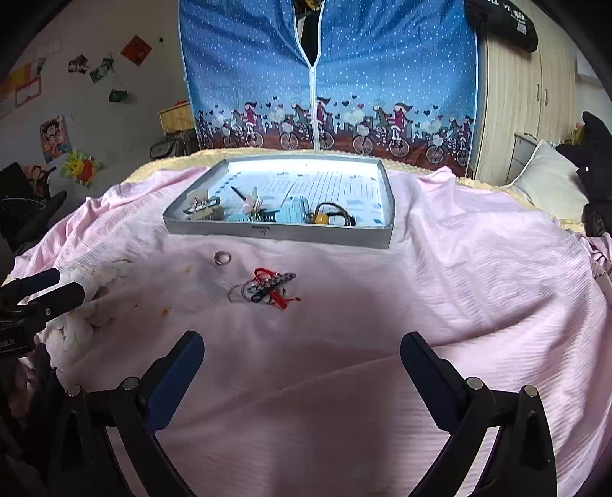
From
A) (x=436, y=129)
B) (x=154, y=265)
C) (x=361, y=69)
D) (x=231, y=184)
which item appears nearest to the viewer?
(x=154, y=265)

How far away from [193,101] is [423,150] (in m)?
1.285

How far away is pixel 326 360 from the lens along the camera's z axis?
17.0cm

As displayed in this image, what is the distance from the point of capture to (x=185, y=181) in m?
0.447

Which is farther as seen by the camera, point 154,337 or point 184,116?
point 184,116

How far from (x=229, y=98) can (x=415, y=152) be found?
98.0 cm

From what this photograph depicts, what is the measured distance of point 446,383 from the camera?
6.3 centimetres

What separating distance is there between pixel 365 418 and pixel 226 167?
53.7 cm

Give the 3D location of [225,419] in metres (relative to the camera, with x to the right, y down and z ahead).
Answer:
(-0.053, 0.105, 0.130)

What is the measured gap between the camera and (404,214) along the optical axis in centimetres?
32.6

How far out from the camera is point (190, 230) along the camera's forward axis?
0.324 m

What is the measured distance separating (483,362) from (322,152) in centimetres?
57.5

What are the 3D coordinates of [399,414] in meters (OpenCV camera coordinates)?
(0.066, 0.101, 0.127)

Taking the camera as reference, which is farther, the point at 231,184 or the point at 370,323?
the point at 231,184

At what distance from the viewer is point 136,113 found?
154.3 cm

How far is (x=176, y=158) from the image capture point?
2.201 ft

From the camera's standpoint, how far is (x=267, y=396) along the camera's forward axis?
0.145 metres
